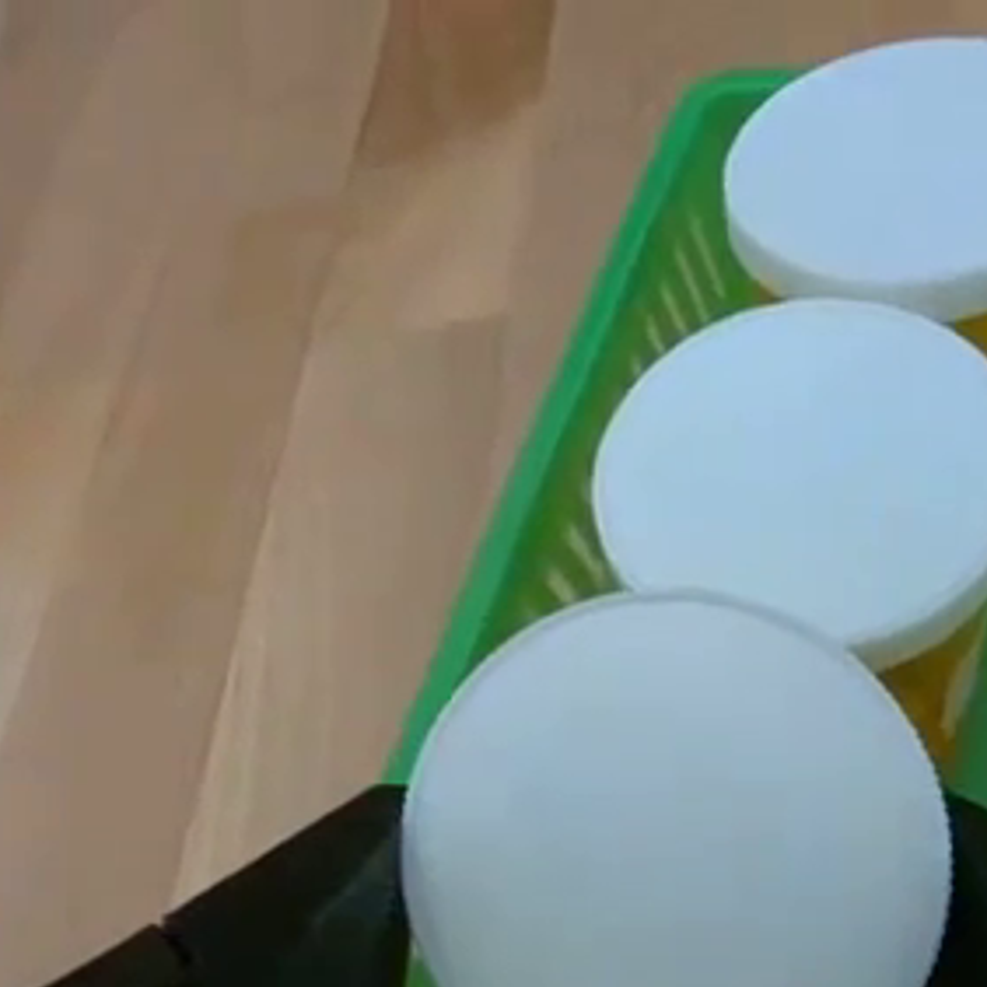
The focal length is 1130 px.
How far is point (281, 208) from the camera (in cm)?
27.7
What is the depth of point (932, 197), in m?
0.14
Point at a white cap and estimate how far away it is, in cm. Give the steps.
Position in the image: (673, 845)
Opposite edges: (404, 866), (950, 866)
Size in the image = 950 - 404 = 546 px
Physical size ≈ 4.4 cm
Depth = focal length * physical size / size in the image = 1130 * 4.4 / 546 = 9.1 cm
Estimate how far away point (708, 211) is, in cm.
16.7
